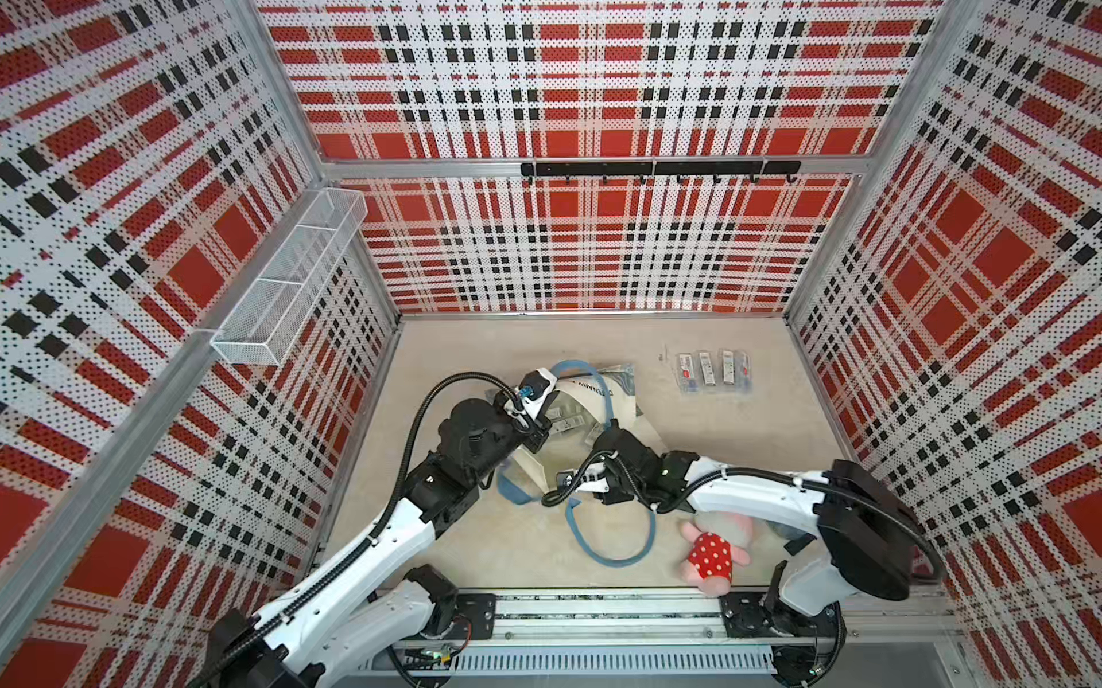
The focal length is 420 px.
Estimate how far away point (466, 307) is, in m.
1.270
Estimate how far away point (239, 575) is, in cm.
70.5
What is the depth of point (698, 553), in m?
0.772
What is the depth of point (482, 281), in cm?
120.2
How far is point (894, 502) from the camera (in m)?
0.471
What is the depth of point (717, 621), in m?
0.761
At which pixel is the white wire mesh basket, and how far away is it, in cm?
(262, 329), 69.4 cm
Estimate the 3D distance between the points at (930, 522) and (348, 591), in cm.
98.3
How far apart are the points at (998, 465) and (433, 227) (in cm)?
120.6
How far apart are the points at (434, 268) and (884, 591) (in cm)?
112.2
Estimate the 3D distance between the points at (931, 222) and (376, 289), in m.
1.267
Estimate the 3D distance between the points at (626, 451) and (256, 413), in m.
0.655
